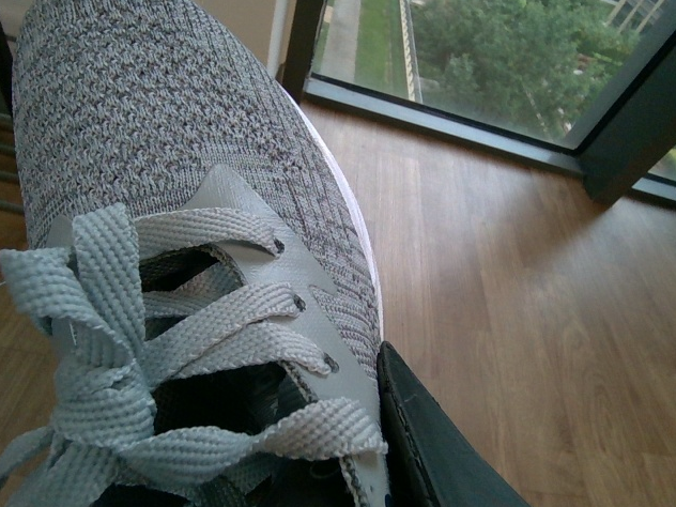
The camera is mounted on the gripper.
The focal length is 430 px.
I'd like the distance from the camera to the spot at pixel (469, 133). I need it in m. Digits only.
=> 1.118
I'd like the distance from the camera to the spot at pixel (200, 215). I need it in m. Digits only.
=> 0.075
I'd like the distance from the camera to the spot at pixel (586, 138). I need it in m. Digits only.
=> 1.129
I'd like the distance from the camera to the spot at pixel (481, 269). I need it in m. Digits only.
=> 0.850
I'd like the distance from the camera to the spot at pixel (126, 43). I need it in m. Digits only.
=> 0.108
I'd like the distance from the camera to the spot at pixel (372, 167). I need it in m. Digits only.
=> 0.980
